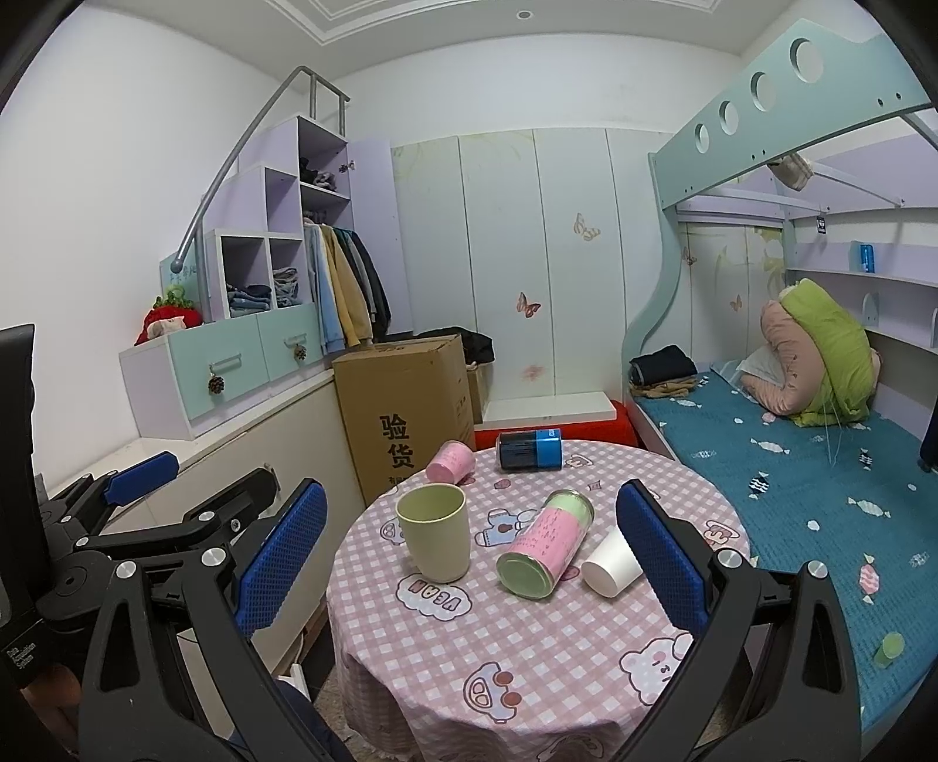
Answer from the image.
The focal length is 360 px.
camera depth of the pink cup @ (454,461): 584 millimetres
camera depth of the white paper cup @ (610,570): 298 millimetres
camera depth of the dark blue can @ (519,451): 593 millimetres
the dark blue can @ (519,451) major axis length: 110 millimetres
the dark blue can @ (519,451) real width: 67 millimetres
